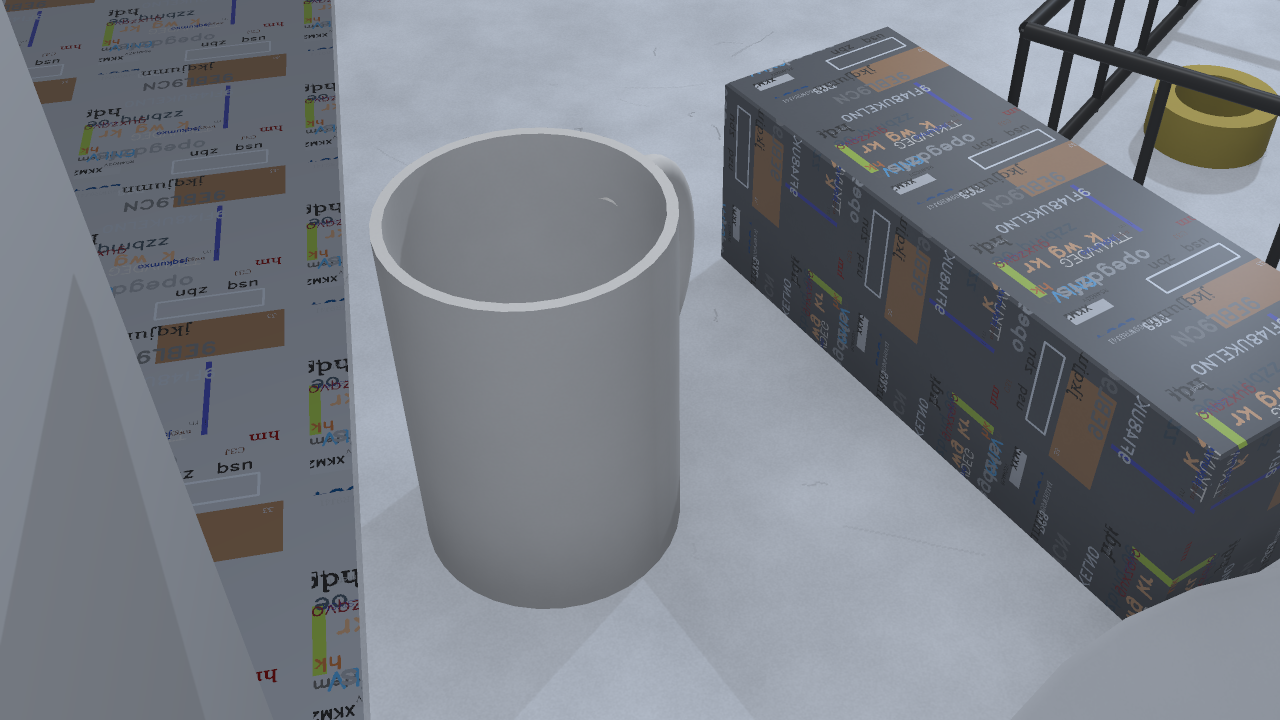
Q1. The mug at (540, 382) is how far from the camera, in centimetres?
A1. Somewhere near 31.4cm.

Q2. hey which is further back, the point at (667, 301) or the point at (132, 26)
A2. That's the point at (132, 26).

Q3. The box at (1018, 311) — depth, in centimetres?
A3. It's 35.3cm away.

